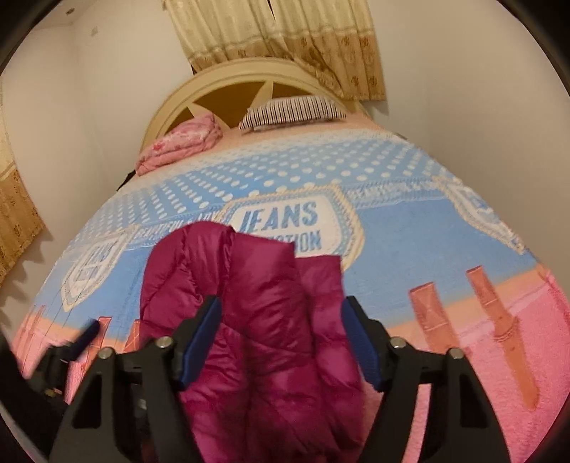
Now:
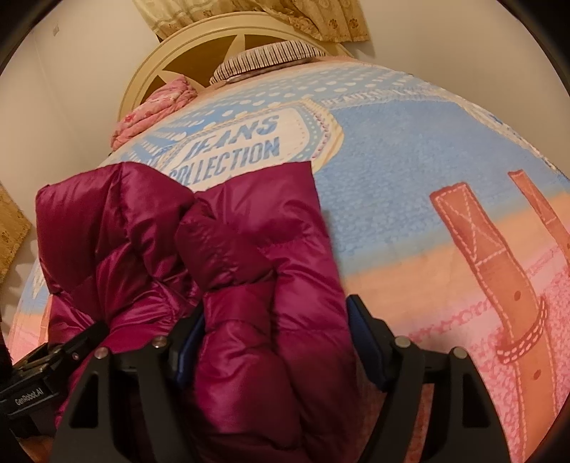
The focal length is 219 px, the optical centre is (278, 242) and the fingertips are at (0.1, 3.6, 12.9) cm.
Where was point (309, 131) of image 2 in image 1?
[341, 230]
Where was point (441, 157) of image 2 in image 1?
[424, 261]
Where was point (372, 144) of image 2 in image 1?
[383, 249]
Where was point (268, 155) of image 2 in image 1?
[314, 247]
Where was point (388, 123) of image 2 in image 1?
[396, 228]
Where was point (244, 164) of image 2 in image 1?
[296, 250]
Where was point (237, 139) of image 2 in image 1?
[288, 224]
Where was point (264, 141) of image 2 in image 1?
[309, 232]
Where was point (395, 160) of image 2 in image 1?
[395, 264]
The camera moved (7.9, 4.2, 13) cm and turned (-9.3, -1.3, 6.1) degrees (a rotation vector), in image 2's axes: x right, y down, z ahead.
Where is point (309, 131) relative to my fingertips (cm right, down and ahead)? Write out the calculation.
Same point in image 1: (341, 230)
Lens distortion: too large to triangulate
Depth ≈ 24.8 cm
Right of the camera ≈ 3.9 cm
Down from the camera ≈ -13.9 cm
Offset = (right, down, depth) - fingertips = (3.9, -13.9, 24.8) - (0.1, 3.6, 12.9) = (3.8, -17.5, 11.9) cm
Between the fingers? no
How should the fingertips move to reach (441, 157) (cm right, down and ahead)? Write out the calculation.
Same point in image 1: (424, 261)
Lens distortion: too large to triangulate
Depth ≈ 15.6 cm
Right of the camera ≈ 15.8 cm
Down from the camera ≈ -8.2 cm
Offset = (right, down, depth) - fingertips = (15.8, -8.2, 15.6) - (0.1, 3.6, 12.9) = (15.7, -11.8, 2.7) cm
Between the fingers? no
